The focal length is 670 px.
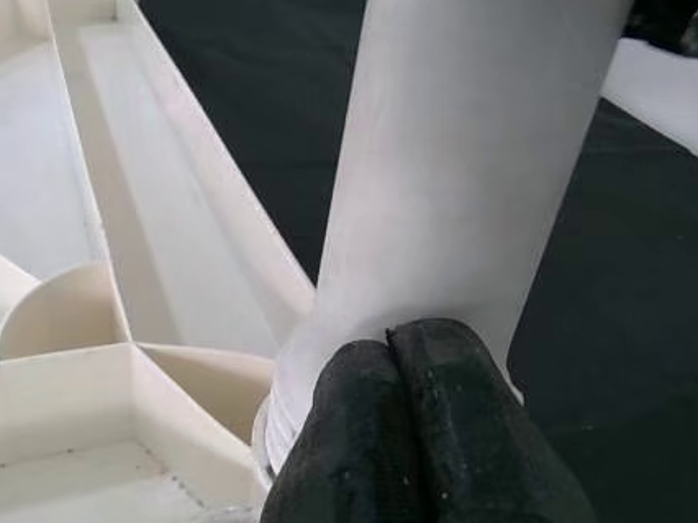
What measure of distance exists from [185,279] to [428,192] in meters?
0.136

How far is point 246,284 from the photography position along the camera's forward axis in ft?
0.690

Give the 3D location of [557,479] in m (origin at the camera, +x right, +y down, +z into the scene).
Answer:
(0.019, 0.020, 0.062)

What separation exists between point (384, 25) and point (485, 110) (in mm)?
17

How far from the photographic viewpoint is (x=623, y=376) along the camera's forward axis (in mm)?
238

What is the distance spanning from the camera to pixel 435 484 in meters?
0.062

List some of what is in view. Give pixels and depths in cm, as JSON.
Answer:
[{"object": "leg", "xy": [475, 141], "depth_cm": 8.5}]

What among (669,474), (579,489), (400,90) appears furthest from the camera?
(669,474)

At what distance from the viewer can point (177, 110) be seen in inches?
11.82

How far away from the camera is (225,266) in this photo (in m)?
0.218

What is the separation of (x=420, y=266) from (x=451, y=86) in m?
0.025

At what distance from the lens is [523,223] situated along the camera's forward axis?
0.094 m

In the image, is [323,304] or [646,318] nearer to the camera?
[323,304]

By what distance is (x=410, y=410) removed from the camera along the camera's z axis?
72 millimetres

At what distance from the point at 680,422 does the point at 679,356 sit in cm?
3.8

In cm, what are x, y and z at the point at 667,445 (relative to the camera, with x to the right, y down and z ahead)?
(10.1, 5.8, 21.1)

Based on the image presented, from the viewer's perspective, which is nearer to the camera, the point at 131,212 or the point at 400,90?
the point at 400,90

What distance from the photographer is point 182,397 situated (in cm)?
13.5
